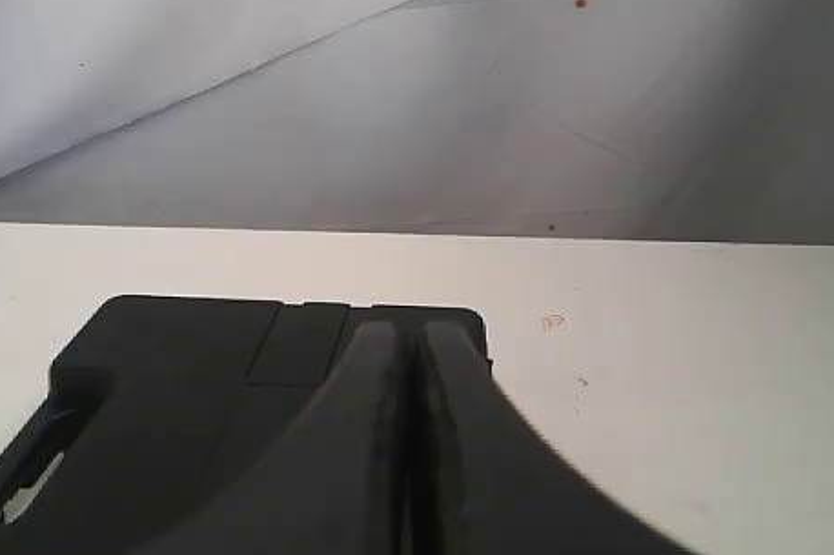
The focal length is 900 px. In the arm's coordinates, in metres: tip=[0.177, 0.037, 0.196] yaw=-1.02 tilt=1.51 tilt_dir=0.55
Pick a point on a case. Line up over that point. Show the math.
Case: pixel (164, 441)
Where the gripper would land: below the image
Offset right in the image ≈ -0.101 m
Offset up in the image ≈ 0.214 m
Image right, in the arm's axes = (cos(yaw), sin(yaw)) = (cos(-1.02), sin(-1.02)) = (0.523, -0.852)
Image up, in the arm's axes = (-sin(yaw), cos(yaw)) = (0.852, 0.523)
Move = offset right * image right + offset up * image up = -0.101 * (0.523, -0.852) + 0.214 * (0.852, 0.523) = (0.130, 0.198) m
New position = tip + move = (0.177, 0.037) + (0.130, 0.198) = (0.307, 0.235) m
Distance to move = sqrt(0.130^2 + 0.198^2) = 0.237 m
Lined up to begin with (within 0.02 m)? 0.237 >= 0.02, so no
